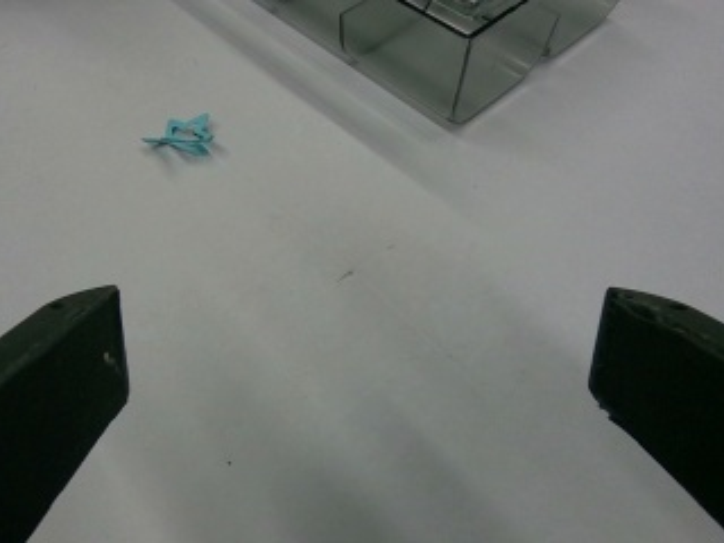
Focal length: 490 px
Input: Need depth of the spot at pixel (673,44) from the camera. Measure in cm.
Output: 23 cm.
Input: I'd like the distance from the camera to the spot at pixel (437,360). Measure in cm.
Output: 15 cm.
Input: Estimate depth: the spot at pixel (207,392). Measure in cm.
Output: 14 cm.
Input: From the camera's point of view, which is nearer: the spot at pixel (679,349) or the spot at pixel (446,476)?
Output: The spot at pixel (679,349).
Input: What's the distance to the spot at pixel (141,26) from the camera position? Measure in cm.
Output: 24 cm.
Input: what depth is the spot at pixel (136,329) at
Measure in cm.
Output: 15 cm.
